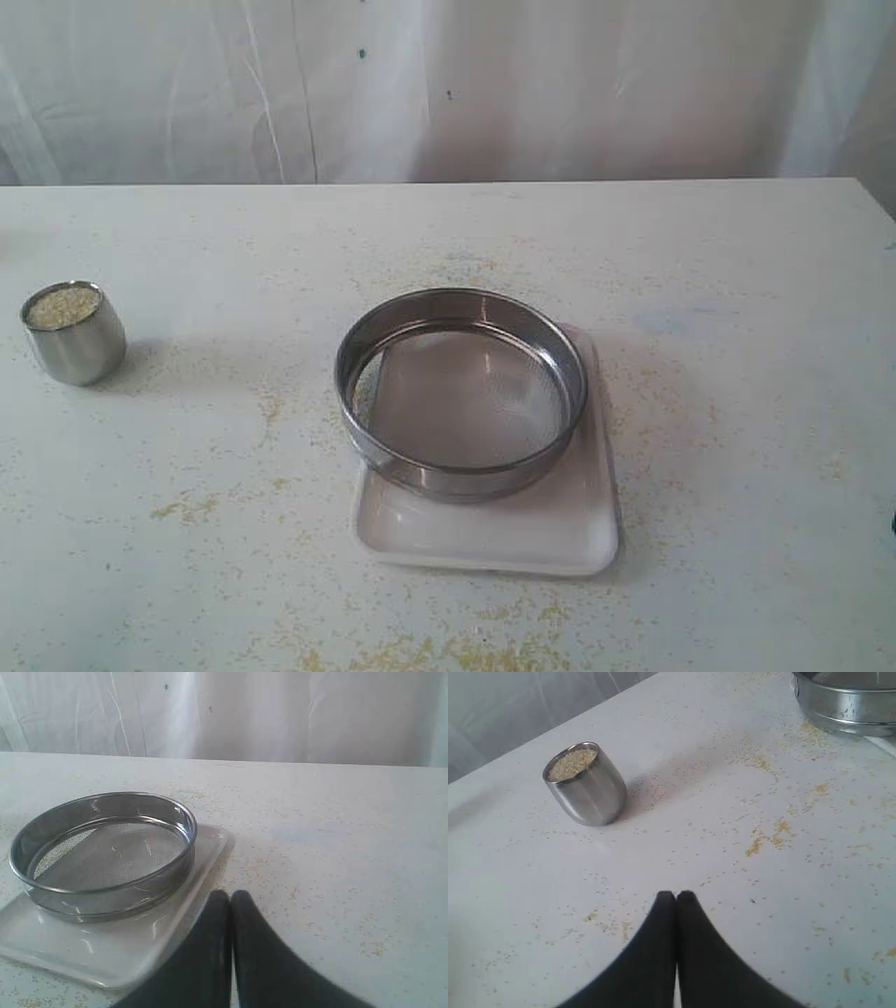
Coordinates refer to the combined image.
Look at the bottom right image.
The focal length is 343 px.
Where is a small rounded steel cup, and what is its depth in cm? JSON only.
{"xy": [584, 787], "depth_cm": 34.4}
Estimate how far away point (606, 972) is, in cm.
7.2
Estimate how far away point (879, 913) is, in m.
0.224
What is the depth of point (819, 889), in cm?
25.0
